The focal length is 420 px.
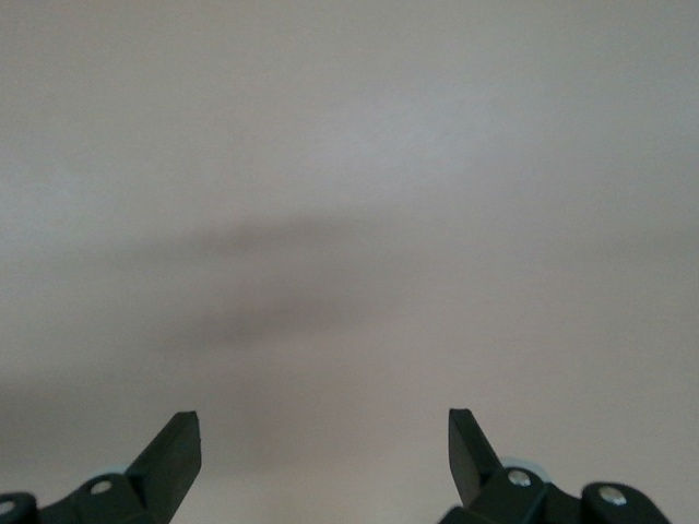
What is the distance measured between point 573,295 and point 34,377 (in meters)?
0.70

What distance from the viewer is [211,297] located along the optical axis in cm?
52.9

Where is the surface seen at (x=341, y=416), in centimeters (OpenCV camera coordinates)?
(-1.5, 20.3, 56.0)

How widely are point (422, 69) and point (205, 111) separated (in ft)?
0.83

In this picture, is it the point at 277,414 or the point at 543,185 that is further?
the point at 277,414

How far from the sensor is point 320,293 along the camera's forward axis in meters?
0.53

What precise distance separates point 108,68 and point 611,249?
633mm

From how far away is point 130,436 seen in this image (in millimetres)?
561

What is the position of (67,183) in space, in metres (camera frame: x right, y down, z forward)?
(-0.339, -0.095, 0.498)

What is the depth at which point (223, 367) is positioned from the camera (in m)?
0.55

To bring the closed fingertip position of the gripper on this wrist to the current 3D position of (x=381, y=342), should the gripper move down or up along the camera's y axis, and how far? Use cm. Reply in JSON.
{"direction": "down", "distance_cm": 4.1}

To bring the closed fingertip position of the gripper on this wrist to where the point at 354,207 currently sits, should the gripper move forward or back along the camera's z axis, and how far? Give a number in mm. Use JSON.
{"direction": "forward", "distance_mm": 345}

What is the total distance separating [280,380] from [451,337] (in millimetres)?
229

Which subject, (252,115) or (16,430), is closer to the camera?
(252,115)

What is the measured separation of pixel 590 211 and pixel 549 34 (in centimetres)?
20.9

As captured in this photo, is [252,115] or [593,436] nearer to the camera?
[252,115]

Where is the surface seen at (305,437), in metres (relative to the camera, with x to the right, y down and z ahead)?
(-0.063, 0.233, 0.565)

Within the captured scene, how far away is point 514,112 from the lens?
48.8 cm

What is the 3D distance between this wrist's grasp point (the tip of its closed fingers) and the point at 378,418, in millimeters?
426

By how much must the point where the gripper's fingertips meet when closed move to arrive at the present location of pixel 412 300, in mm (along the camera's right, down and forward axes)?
(86, -13, 368)

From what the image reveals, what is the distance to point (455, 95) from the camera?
0.48 metres

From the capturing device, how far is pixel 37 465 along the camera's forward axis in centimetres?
56.6

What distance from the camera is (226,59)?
0.47m

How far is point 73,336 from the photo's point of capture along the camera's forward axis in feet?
1.75

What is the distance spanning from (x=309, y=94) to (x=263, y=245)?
0.605 feet
